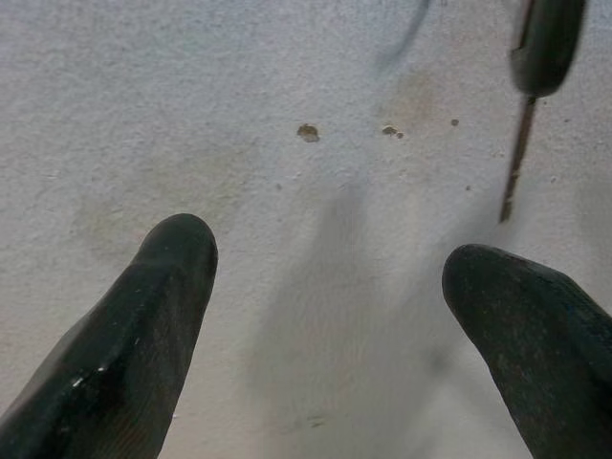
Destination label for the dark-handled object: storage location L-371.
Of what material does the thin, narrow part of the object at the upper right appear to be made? It appears to be made of metal.
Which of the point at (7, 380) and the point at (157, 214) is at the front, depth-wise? The point at (157, 214).
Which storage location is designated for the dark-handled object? Location L-371
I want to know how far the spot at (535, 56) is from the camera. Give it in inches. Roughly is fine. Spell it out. Four inches.
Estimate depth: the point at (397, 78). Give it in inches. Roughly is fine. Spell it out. Six inches.
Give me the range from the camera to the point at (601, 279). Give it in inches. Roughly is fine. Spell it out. Nine inches.
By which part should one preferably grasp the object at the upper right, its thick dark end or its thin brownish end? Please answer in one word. Thick
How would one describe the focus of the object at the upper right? Somewhat blurry
